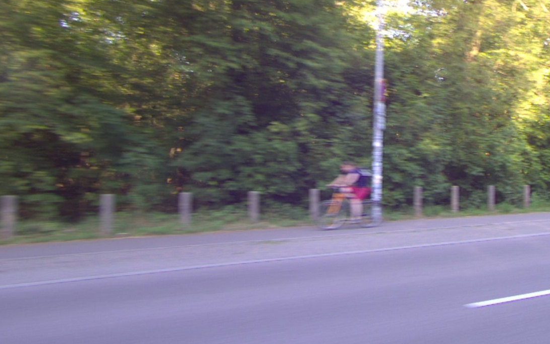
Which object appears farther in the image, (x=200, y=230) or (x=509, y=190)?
(x=509, y=190)

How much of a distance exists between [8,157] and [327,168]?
850 centimetres

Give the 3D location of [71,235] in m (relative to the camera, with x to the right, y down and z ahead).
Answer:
(-3.90, 1.18, 10.35)

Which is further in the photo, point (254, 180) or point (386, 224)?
point (254, 180)

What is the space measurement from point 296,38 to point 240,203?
4760mm

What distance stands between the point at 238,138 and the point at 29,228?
188 inches

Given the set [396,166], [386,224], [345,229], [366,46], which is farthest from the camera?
[366,46]

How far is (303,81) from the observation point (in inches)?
596

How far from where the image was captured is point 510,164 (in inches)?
641

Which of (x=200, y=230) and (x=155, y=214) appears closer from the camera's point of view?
(x=200, y=230)

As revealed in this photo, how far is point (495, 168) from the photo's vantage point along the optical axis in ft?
51.5

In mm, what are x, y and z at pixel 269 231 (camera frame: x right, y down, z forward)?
(-98, 1176, 10333)

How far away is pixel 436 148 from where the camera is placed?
14.1 meters

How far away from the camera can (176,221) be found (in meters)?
12.4

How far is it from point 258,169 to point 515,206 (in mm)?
8419

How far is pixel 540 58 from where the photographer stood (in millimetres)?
18677

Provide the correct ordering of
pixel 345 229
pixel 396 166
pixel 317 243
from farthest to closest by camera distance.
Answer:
1. pixel 396 166
2. pixel 345 229
3. pixel 317 243

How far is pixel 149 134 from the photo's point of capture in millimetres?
14766

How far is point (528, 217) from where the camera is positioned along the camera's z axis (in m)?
12.1

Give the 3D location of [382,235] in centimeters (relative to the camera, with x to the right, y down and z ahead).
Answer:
(206, 117, 935)

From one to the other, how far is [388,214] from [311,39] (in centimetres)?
520

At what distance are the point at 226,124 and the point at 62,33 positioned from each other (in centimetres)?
508

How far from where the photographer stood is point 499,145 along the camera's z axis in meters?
15.2
